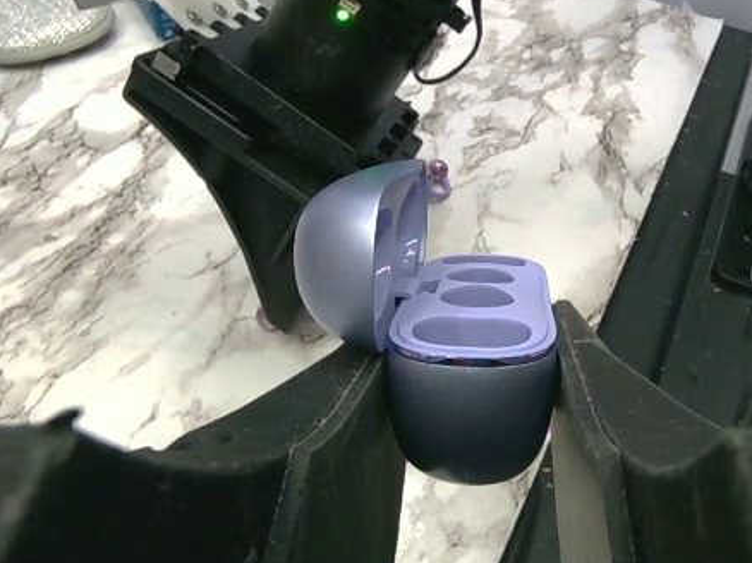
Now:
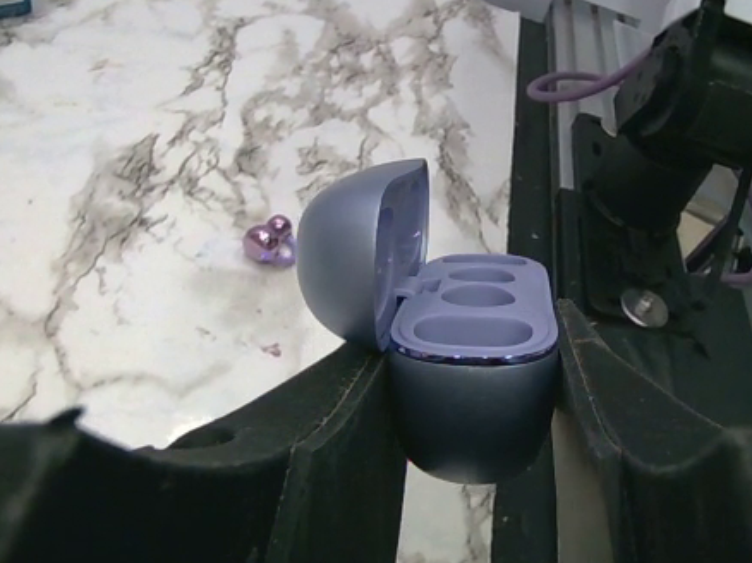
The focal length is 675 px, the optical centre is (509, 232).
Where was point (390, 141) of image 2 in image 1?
[558, 118]
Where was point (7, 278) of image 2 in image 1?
hidden
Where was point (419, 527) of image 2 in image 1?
hidden
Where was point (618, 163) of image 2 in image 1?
out of view
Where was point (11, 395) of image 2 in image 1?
[220, 253]
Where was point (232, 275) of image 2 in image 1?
hidden
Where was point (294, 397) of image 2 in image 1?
on the gripper
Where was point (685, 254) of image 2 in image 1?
out of view
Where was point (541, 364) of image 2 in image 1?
on the gripper
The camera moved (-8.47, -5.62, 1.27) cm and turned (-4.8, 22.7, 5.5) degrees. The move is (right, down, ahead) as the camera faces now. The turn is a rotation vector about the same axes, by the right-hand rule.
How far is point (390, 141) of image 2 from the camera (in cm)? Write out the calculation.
Same point in image 1: (558, 118)
Lens distortion: small
Corrected for the turn = (558, 118) rotated by (4.8, -22.7, -5.5) degrees = (266, 59)
Parallax in x = 266 − 390 = -124 px
Pixels from centre = 266 − 509 = -243 px
Depth = (focal length × move right − pixels from centre × move ahead) / parallax = (675 × (-8.47) − (-243) × 1.27) / (-124) = (-5717.25 − (-308.61)) / (-124) = -5408.64 / (-124) = 43.6 cm
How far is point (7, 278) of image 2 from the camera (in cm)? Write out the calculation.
Same point in image 1: hidden, so can't triangulate
Depth ≈ 28.3 cm
